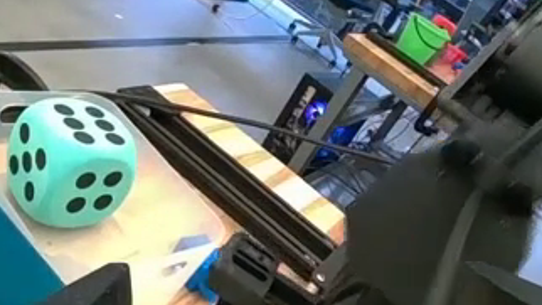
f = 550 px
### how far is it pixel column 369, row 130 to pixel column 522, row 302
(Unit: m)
2.93 meters

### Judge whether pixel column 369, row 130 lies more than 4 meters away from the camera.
no

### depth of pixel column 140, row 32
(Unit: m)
3.26 meters

